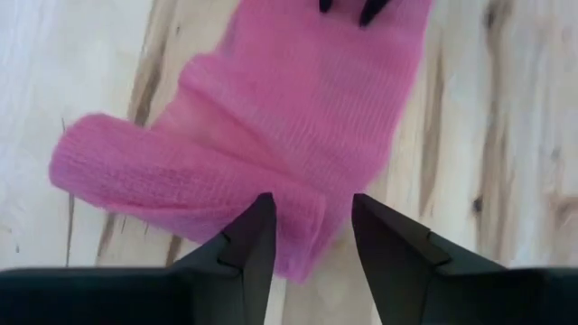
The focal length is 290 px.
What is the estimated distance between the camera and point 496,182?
15.2 cm

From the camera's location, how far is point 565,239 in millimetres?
151

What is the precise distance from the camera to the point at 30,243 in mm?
129

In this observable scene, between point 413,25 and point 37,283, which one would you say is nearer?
point 37,283

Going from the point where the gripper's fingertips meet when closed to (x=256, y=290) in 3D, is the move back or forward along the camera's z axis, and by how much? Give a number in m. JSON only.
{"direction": "back", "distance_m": 0.036}

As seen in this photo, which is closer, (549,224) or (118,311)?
(118,311)

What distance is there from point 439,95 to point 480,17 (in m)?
0.053

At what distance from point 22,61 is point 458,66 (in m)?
0.218

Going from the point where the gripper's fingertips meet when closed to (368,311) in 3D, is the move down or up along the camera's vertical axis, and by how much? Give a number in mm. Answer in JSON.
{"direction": "down", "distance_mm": 53}

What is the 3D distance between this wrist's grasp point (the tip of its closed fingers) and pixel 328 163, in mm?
30

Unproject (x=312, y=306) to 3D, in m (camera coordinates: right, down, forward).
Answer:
(0.012, 0.068, 0.135)

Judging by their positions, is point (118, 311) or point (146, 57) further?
point (146, 57)

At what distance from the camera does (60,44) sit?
13.9 cm

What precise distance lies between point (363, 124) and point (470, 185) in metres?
0.067

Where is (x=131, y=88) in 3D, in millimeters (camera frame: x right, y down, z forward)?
(-75, -35, 139)

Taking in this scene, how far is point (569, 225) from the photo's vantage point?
152 mm

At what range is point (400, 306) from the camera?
0.070m

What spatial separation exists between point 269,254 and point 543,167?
15.9cm

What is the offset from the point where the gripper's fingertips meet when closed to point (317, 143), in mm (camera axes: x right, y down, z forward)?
(3, -26, 23)

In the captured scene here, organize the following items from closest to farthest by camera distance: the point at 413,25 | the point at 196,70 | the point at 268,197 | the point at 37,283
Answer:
the point at 37,283 → the point at 268,197 → the point at 196,70 → the point at 413,25

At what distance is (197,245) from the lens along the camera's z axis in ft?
0.422

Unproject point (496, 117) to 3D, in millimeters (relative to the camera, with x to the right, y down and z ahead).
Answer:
(112, -23, 156)

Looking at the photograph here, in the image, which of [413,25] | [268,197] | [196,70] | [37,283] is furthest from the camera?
[413,25]

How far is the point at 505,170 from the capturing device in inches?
6.02

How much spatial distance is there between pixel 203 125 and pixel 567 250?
19.3 cm

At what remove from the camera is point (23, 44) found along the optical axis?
137 mm

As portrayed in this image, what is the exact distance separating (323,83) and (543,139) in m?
0.125
